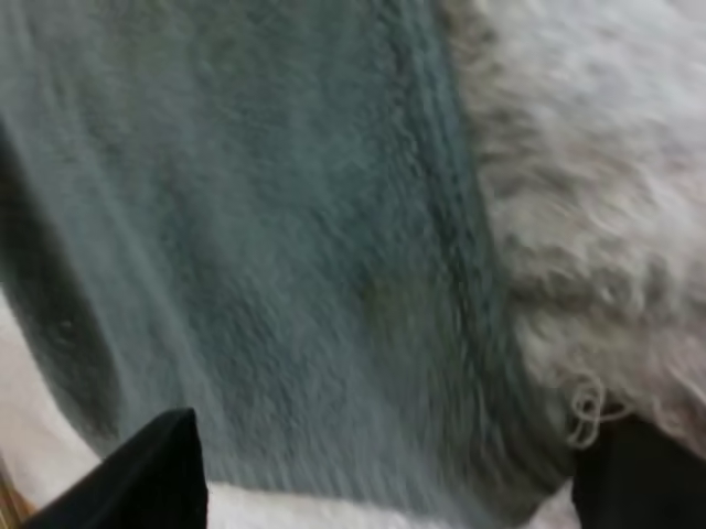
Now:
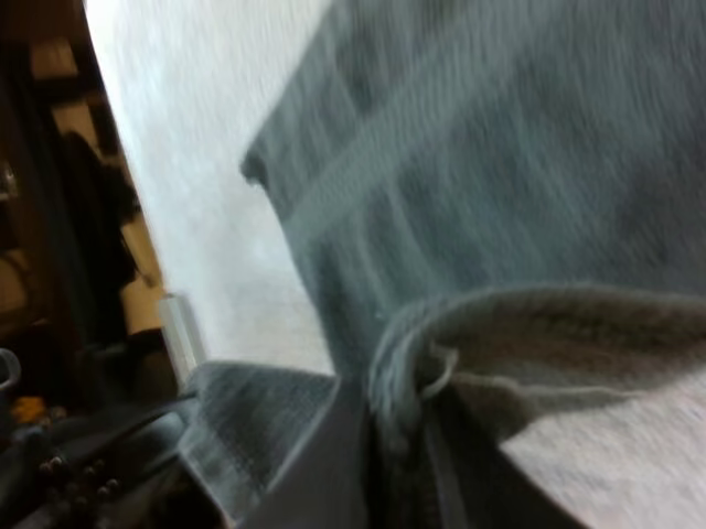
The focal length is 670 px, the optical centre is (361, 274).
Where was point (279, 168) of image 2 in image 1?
out of view
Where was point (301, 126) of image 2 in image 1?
out of view
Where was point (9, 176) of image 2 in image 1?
out of view
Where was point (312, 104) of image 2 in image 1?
out of view
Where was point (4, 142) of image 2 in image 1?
out of view
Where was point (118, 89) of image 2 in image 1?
out of view
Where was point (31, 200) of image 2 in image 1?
out of view
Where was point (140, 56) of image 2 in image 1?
out of view
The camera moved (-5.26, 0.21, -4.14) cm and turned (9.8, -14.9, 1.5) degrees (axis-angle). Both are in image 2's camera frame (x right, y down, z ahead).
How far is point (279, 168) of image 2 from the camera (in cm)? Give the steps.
Same point in image 1: out of view, so can't triangulate
Depth by eye ≈ 34.4 cm
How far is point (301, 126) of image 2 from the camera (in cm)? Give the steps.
Same point in image 1: out of view, so can't triangulate
Depth by eye ≈ 31.6 cm
